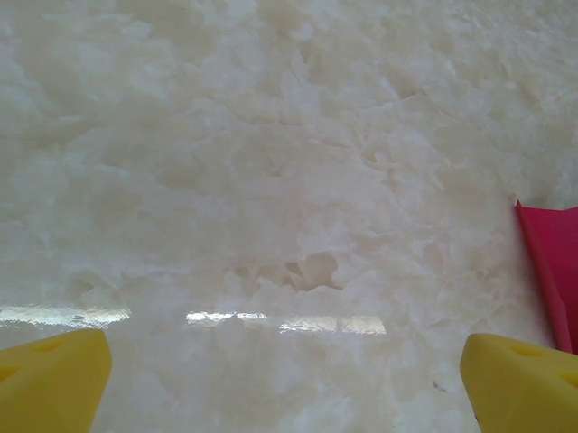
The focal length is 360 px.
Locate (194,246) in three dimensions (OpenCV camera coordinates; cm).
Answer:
(-5.8, 1.8, 23.3)

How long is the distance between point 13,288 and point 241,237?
0.441ft

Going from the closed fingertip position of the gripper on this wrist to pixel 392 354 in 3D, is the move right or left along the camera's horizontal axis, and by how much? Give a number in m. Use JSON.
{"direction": "right", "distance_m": 0.079}

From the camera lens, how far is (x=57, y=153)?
0.220 metres

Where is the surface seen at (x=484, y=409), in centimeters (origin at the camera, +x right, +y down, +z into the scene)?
(4.8, 4.6, 8.5)

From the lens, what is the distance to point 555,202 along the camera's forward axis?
0.355 meters

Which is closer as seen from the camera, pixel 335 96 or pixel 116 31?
pixel 116 31

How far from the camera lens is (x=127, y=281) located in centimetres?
21.6

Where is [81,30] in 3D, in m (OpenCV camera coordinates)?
(-0.139, -0.131, 0.243)

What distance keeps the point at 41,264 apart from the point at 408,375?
25.5 cm

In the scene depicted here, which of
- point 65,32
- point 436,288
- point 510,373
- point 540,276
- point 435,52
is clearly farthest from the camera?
point 435,52

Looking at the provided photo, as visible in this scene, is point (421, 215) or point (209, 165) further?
point (421, 215)

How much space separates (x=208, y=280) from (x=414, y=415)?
0.583ft

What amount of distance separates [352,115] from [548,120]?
24.5 centimetres

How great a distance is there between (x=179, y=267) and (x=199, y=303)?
0.086 feet

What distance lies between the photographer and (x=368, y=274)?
0.268m

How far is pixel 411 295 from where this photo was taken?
0.903 ft

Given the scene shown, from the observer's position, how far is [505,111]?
0.361 metres

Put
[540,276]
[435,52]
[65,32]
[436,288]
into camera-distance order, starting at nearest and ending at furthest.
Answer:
1. [65,32]
2. [436,288]
3. [540,276]
4. [435,52]

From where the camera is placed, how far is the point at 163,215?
0.759ft

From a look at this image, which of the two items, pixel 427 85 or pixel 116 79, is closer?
pixel 116 79

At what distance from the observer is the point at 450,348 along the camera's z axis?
275 mm

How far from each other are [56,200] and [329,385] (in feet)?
0.692

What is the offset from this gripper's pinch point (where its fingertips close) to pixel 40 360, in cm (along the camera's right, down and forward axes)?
(-5.1, -0.5, -2.1)

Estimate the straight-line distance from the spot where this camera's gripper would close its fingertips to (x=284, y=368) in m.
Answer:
0.153

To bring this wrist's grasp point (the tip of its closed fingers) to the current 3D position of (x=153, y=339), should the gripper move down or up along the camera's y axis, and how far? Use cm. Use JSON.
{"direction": "down", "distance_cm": 3.8}

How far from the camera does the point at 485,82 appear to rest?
0.362m
